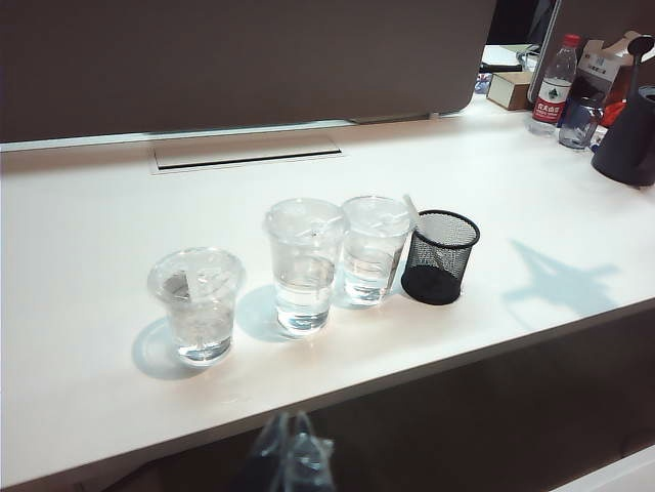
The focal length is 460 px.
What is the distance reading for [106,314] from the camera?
1.872 feet

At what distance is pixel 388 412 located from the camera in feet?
4.481

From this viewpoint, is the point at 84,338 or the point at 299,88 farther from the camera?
the point at 299,88

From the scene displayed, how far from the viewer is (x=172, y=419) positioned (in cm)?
46.3

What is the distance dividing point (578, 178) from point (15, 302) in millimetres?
1026

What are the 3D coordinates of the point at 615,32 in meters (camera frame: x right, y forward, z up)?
(0.736, 1.225, 0.565)

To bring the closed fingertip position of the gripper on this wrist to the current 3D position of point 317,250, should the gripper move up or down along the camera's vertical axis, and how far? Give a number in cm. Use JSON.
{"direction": "up", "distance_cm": 3.4}

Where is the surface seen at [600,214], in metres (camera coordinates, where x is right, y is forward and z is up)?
(0.494, 0.874, 0.061)

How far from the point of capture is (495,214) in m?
0.846

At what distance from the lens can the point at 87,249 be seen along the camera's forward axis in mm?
668

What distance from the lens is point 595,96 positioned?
122.5cm

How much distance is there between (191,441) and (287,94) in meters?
0.776

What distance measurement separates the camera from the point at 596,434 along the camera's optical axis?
1364 millimetres

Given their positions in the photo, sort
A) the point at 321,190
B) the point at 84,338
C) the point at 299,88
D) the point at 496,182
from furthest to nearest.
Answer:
the point at 299,88 > the point at 496,182 > the point at 321,190 > the point at 84,338

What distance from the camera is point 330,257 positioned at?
1.644 ft

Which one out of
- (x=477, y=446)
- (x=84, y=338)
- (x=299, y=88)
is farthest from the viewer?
(x=477, y=446)

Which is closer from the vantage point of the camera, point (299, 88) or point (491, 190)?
point (491, 190)

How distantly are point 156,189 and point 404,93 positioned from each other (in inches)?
25.21

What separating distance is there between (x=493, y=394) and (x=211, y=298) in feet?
4.038

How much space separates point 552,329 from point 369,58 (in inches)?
28.14

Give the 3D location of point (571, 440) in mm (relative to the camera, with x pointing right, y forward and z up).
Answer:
(676, 1341, -554)

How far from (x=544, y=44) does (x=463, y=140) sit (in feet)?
1.191

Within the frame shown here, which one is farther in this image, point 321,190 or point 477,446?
point 477,446

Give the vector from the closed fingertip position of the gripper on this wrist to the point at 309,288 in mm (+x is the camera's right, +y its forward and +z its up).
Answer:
(-20, 422, -8)

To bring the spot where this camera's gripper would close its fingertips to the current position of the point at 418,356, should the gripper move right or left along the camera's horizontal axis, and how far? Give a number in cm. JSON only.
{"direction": "right", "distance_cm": 10.7}

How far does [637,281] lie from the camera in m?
0.715

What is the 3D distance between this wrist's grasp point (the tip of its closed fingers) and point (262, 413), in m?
0.411
